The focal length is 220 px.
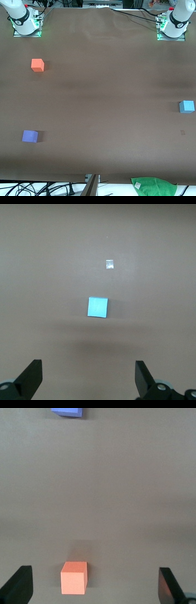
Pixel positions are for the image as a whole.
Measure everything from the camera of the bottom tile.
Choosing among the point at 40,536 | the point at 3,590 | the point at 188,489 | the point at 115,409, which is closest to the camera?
the point at 3,590

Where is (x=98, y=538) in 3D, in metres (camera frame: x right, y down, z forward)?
(0.002, 0.089, 0.601)

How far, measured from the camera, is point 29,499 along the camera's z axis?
588 mm

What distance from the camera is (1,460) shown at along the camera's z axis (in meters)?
0.567

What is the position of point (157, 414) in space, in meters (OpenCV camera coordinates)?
(0.146, -0.225, 0.508)

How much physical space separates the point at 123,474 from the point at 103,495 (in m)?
0.076

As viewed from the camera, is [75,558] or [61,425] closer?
[61,425]

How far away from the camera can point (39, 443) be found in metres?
0.549

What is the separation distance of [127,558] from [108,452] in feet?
0.976

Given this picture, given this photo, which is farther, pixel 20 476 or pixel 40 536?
pixel 40 536

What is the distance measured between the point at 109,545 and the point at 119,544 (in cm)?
2.8

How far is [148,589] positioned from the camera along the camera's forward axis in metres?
0.629

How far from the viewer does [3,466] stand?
571 millimetres

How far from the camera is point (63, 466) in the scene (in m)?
0.559

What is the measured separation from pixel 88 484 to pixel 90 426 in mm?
146

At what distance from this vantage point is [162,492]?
555 millimetres

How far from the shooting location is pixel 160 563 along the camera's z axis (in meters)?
0.605
